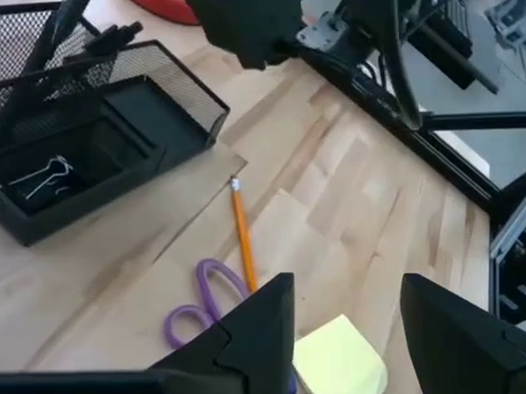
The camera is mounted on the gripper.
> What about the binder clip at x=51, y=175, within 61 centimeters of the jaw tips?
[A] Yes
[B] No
A
